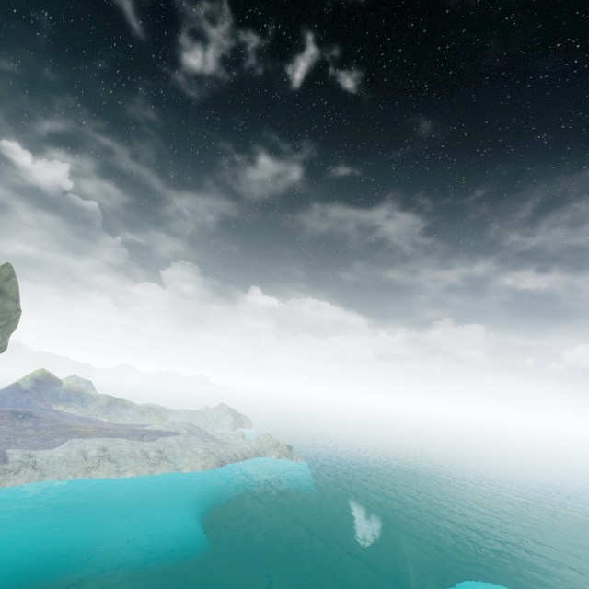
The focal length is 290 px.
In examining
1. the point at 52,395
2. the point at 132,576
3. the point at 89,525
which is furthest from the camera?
the point at 52,395

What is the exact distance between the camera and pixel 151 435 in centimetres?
4844

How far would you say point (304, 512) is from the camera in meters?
50.1

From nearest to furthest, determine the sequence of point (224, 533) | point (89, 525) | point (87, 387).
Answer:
point (89, 525) → point (224, 533) → point (87, 387)

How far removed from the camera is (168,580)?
27625 millimetres

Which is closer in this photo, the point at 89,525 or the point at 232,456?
the point at 89,525

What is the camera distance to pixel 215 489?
4375 centimetres

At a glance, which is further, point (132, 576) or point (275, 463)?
point (275, 463)

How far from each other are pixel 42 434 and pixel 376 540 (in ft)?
178

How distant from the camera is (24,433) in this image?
1560 inches

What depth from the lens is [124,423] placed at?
6000cm

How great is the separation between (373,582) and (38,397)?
213 feet

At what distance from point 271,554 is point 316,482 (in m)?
41.5

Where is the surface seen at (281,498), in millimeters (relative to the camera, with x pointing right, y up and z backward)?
(-2382, -36383, -52562)

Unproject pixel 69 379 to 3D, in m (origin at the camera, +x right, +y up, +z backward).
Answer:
(-60.46, -22.87, -79.12)

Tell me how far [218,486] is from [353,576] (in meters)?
21.7

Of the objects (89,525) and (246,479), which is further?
(246,479)

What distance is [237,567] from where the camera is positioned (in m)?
37.6

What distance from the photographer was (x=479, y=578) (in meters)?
43.9

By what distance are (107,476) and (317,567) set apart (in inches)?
1199

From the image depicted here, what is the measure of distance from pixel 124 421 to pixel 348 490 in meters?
55.7

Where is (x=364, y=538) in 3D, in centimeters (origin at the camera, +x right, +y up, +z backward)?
(1199, -4161, -5016)

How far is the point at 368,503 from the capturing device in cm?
6769
